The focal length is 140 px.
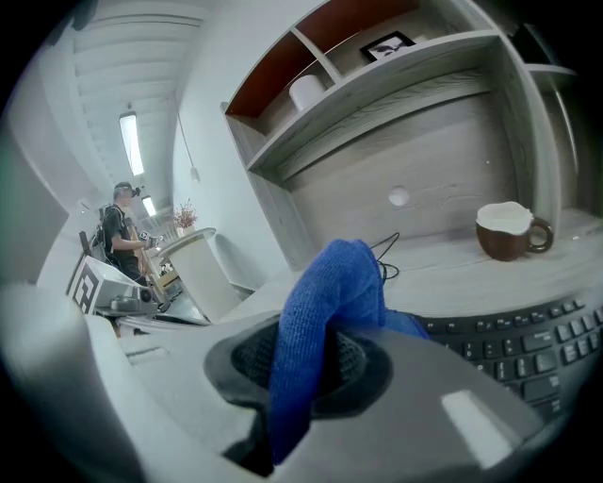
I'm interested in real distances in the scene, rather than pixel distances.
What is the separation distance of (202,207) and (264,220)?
3.378ft

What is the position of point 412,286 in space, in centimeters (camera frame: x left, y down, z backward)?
(-17.0, 7.0, -18.4)

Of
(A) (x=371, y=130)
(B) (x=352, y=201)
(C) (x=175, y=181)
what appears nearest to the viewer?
(A) (x=371, y=130)

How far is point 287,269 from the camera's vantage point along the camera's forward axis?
0.475 m

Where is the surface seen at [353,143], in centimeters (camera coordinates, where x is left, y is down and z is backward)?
(-12.6, -24.1, -30.3)

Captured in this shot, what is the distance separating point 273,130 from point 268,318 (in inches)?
21.07

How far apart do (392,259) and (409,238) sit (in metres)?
0.105

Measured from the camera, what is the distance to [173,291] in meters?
2.798

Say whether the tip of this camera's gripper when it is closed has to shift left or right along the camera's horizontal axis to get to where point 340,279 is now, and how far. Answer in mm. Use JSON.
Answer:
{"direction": "right", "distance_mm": 31}

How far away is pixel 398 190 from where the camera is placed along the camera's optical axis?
0.969ft

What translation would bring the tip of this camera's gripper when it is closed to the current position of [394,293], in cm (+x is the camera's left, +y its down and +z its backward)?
(-14.7, 2.8, -8.3)

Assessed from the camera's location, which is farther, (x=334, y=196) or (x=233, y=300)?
(x=233, y=300)

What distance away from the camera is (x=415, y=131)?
212 millimetres

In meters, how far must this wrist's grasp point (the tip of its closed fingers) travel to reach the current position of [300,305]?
0.035

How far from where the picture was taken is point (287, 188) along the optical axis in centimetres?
47.2

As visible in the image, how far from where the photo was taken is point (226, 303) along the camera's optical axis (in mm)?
953

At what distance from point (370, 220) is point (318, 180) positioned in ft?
0.618

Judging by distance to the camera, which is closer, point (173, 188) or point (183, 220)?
point (183, 220)

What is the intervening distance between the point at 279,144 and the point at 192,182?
1.479 meters

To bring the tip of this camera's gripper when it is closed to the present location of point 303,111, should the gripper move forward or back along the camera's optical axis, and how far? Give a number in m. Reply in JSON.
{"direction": "forward", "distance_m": 0.104}

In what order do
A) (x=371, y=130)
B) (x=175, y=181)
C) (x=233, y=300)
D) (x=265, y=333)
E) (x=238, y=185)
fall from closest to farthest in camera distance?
(x=265, y=333) < (x=371, y=130) < (x=238, y=185) < (x=233, y=300) < (x=175, y=181)

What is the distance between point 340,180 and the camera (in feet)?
1.204

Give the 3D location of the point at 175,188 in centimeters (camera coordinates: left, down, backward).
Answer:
(210.0, -87.2, -180.8)

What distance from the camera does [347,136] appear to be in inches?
11.38

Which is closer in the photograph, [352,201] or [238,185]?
[352,201]

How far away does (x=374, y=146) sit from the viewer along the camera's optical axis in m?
0.280
